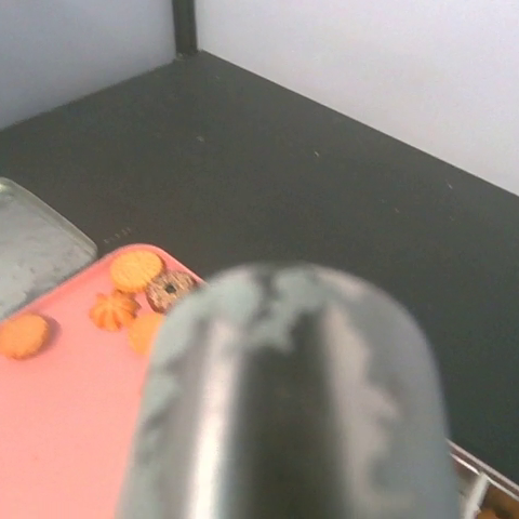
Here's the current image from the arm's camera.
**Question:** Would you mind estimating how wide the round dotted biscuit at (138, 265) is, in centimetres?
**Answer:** 4.6 centimetres

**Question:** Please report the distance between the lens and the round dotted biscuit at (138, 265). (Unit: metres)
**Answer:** 0.440 metres

